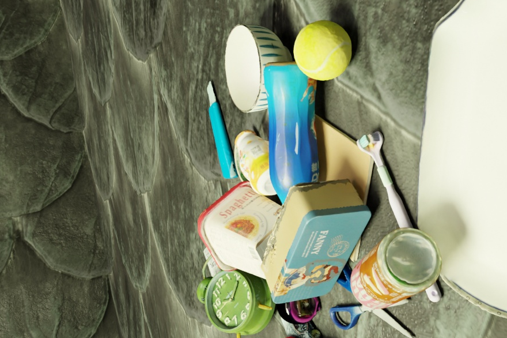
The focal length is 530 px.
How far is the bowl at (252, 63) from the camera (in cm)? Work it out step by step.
Opposite edges: (257, 25), (257, 111)
Physical size ~ 11.8 cm
Apparent size = 111 - 25 = 86 px
Depth = focal length * physical size / apparent size = 530 * 11.8 / 86 = 72.7 cm
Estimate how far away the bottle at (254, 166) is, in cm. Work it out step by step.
Opposite edges: (250, 130), (260, 194)
Physical size ~ 9.3 cm
Apparent size = sqrt((260 - 250)**2 + (194 - 130)**2) = 65 px
Depth = focal length * physical size / apparent size = 530 * 9.3 / 65 = 75.8 cm
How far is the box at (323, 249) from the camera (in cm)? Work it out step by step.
Opposite edges: (342, 179), (280, 303)
Physical size ~ 16.6 cm
Apparent size = sqrt((342 - 280)**2 + (303 - 179)**2) = 139 px
Depth = focal length * physical size / apparent size = 530 * 16.6 / 139 = 63.3 cm
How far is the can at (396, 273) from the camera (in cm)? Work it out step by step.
Opposite edges: (351, 290), (437, 247)
Physical size ~ 9.4 cm
Apparent size = sqrt((437 - 351)**2 + (290 - 247)**2) = 96 px
Depth = focal length * physical size / apparent size = 530 * 9.4 / 96 = 51.9 cm
